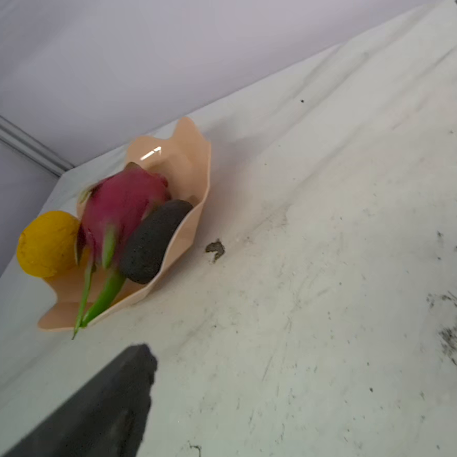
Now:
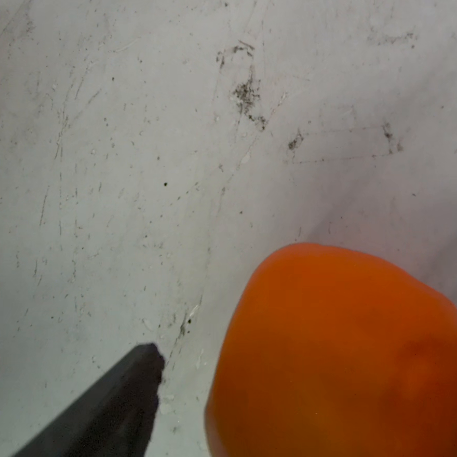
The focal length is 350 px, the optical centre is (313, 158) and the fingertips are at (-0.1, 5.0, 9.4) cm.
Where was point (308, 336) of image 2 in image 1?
out of view
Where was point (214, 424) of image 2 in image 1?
out of view
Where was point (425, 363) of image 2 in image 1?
out of view
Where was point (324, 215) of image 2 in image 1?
out of view
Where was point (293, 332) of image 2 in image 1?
out of view
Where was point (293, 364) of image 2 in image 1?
out of view
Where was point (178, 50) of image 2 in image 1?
[396, 280]
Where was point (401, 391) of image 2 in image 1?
out of view
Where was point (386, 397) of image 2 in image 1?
out of view
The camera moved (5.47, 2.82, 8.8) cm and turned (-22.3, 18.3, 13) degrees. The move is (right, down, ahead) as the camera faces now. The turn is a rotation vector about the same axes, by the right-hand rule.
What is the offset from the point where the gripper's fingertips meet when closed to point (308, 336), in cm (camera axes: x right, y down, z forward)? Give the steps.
Same point in image 1: out of view, so can't triangulate
Estimated depth ≈ 8.6 cm
Right of the camera ≈ -0.1 cm
Down from the camera ≈ 4.1 cm
Offset = (right, down, depth) − fingertips = (-0.1, 4.1, 8.6) − (-0.1, 5.0, 9.4) = (0.0, -0.9, -0.8) cm
Would closing now pinch that exact spot? maybe
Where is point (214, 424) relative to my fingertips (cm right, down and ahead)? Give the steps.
Same point in image 1: out of view, so can't triangulate
Estimated depth ≈ 8.9 cm
Right of the camera ≈ -2.5 cm
Down from the camera ≈ 6.4 cm
Offset = (right, down, depth) − fingertips = (-2.5, 6.4, 8.9) − (-0.1, 5.0, 9.4) = (-2.4, 1.4, -0.5) cm
Would closing now pinch that exact spot? maybe
